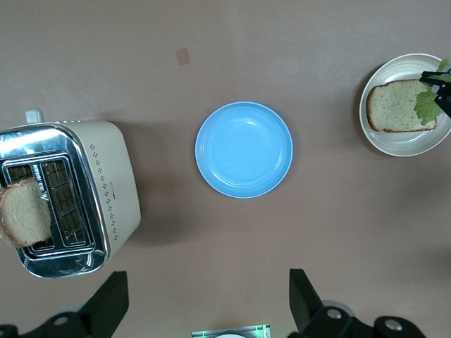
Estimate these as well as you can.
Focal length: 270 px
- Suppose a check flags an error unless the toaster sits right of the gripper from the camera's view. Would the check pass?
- No
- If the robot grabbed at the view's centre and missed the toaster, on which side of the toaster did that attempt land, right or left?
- Right
